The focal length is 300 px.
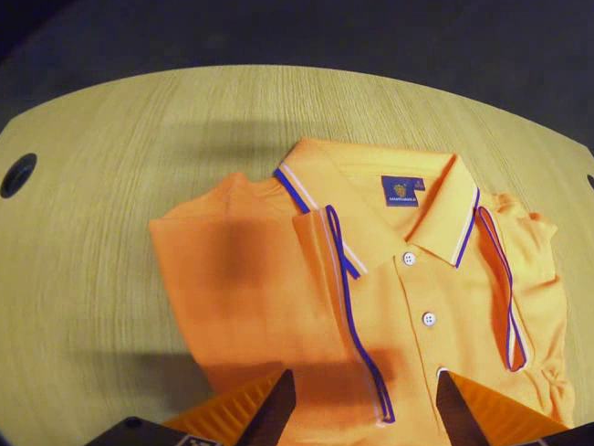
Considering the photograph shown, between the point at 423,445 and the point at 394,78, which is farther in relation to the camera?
the point at 394,78

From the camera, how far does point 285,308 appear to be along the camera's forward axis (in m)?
0.16

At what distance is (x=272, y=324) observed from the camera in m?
0.15

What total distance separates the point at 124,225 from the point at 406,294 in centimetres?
20.3

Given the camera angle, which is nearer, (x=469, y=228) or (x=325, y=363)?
(x=325, y=363)

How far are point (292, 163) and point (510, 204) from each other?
7.92 inches

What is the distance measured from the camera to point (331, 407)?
0.13 meters

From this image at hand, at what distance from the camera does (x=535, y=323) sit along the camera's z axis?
0.16m

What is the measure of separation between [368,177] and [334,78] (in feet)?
0.57

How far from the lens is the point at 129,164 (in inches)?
8.20

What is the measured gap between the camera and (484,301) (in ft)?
0.58

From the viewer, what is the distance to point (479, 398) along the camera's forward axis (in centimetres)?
8.5

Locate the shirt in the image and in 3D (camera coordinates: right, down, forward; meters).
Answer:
(424, 353), at (0.079, 0.095, 0.156)

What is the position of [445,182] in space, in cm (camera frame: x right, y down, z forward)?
(12.1, -4.2, 21.8)

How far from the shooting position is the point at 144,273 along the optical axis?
16.7cm

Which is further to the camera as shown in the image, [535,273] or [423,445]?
[535,273]

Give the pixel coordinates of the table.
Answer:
[58, 289]

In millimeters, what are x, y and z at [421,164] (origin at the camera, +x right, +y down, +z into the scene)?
(104, -61, 234)

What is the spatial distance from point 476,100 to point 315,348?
435 mm
